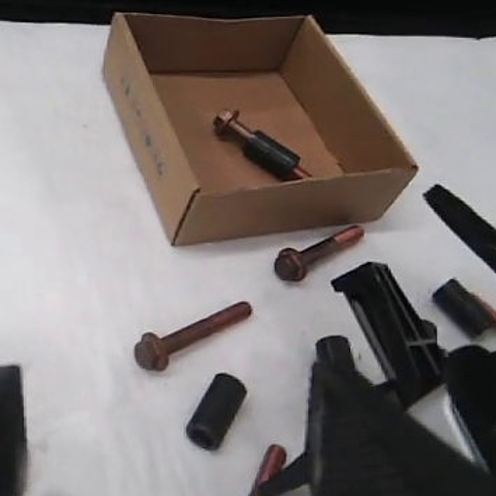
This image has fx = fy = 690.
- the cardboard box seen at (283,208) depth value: 40 centimeters
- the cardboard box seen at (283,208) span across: 16 centimeters
